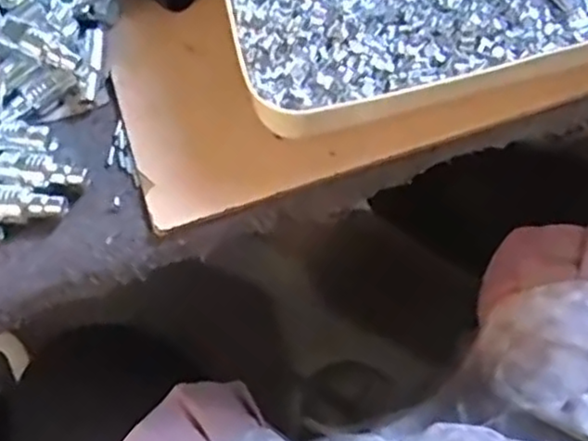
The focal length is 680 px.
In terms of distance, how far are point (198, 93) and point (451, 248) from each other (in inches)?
18.31

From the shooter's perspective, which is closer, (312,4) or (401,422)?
(312,4)

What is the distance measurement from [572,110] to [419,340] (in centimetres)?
50.8

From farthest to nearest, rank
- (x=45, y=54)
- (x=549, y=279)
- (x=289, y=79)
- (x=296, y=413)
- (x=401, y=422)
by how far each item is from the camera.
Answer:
1. (x=296, y=413)
2. (x=401, y=422)
3. (x=549, y=279)
4. (x=45, y=54)
5. (x=289, y=79)

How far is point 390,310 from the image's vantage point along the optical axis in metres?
0.901

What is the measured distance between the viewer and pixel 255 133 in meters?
0.402

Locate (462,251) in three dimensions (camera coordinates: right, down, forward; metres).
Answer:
(0.199, 0.036, 0.800)

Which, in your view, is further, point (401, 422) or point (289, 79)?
point (401, 422)

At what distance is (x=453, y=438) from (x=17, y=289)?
304 millimetres

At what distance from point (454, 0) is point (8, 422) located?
49.5 cm

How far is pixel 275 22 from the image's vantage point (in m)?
0.383

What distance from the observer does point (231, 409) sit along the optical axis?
524 mm

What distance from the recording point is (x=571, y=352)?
0.521 metres

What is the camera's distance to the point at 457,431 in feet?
1.628

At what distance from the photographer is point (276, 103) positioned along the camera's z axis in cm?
36.8

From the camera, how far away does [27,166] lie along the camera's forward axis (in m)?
0.400

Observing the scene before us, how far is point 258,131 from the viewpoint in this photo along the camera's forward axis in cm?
40.2

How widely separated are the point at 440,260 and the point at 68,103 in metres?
0.502

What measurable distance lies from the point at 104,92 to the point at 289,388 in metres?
0.594

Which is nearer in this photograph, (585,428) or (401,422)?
(585,428)

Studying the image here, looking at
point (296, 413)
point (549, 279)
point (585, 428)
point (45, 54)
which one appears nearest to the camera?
point (45, 54)

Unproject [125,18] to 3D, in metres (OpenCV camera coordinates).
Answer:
(-0.117, -0.142, 0.466)

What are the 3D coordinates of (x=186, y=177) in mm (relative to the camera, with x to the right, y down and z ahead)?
(-63, -26, 401)
